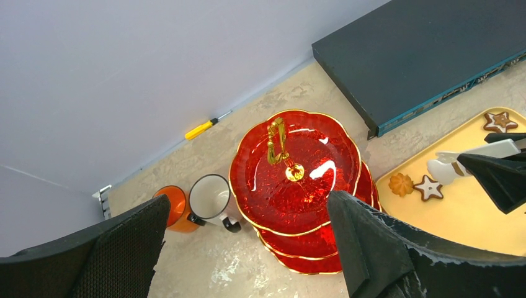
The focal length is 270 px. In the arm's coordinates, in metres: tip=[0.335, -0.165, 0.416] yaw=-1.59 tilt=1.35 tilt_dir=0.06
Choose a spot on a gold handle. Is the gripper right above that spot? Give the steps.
Gold handle: pixel (294, 172)
Going straight down, the gripper lands at: (314, 256)
Error right in the picture ~ -0.006 m
Error up in the picture ~ 0.088 m
Picture right, in the arm's axes = (cos(yaw), sin(yaw)) = (cos(-1.59), sin(-1.59)) = (-0.019, -1.000)
Picture up, in the arm's axes = (-sin(yaw), cos(yaw)) = (1.000, -0.019)
Move = error right * picture right + error up * picture up = -0.006 * (-0.019, -1.000) + 0.088 * (1.000, -0.019) = (0.088, 0.004) m
Target = tip + move = (0.335, -0.165) + (0.088, 0.004) = (0.423, -0.161) m
Distance to move = sqrt(0.088**2 + 0.004**2) = 0.088 m
Lined up (within 0.02 m)? 0.088 >= 0.02, so no
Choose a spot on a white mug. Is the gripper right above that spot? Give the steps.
White mug: pixel (211, 198)
Going straight down, the gripper lands at: (314, 256)
Error right in the picture ~ -0.213 m
Error up in the picture ~ 0.131 m
Picture right, in the arm's axes = (cos(yaw), sin(yaw)) = (cos(-1.59), sin(-1.59)) = (-0.019, -1.000)
Picture up, in the arm's axes = (-sin(yaw), cos(yaw)) = (1.000, -0.019)
Move = error right * picture right + error up * picture up = -0.213 * (-0.019, -1.000) + 0.131 * (1.000, -0.019) = (0.135, 0.211) m
Target = tip + move = (0.335, -0.165) + (0.135, 0.211) = (0.470, 0.046) m
Distance to move = sqrt(0.135**2 + 0.211**2) = 0.250 m
Lined up (within 0.02 m)? 0.250 >= 0.02, so no
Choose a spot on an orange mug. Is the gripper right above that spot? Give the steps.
Orange mug: pixel (183, 223)
Going straight down, the gripper lands at: (314, 256)
Error right in the picture ~ -0.266 m
Error up in the picture ~ 0.082 m
Picture right, in the arm's axes = (cos(yaw), sin(yaw)) = (cos(-1.59), sin(-1.59)) = (-0.019, -1.000)
Picture up, in the arm's axes = (-sin(yaw), cos(yaw)) = (1.000, -0.019)
Move = error right * picture right + error up * picture up = -0.266 * (-0.019, -1.000) + 0.082 * (1.000, -0.019) = (0.087, 0.264) m
Target = tip + move = (0.335, -0.165) + (0.087, 0.264) = (0.422, 0.099) m
Distance to move = sqrt(0.087**2 + 0.264**2) = 0.278 m
Lined up (within 0.02 m)? 0.278 >= 0.02, so no
